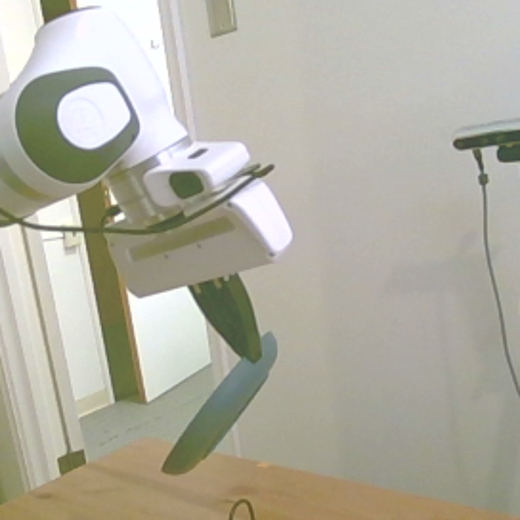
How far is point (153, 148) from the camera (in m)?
0.655
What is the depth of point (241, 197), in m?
0.646
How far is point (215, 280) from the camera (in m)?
0.722
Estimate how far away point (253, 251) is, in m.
0.667
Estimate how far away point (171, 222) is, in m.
0.687
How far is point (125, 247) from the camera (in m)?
0.754
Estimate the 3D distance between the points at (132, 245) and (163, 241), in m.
0.042
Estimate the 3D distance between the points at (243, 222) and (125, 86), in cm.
15.2
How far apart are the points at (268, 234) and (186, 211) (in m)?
0.077
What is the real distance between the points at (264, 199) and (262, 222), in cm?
2.4
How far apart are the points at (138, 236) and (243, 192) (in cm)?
13.5
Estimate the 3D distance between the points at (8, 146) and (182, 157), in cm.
15.6
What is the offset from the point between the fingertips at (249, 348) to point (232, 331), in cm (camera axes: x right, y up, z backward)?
-1.7, 1.7, 1.4
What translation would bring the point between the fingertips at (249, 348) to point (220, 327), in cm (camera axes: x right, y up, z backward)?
-2.9, 2.1, 1.2
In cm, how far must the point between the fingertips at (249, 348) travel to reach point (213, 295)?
7.2
